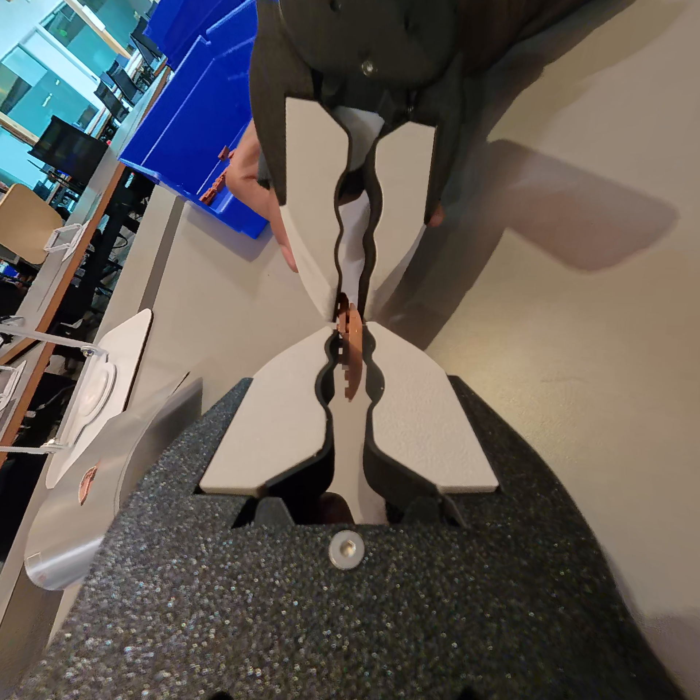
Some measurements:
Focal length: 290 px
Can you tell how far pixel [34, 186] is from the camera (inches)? Approximately 189.9 in
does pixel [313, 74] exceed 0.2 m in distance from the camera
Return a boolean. False
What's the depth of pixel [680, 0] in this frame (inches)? Approximately 6.4 in
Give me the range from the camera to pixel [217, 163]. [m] Approximately 0.486 m
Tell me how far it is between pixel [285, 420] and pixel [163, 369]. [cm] Approximately 32.2 cm
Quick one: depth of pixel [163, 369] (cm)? Approximately 33.5 cm
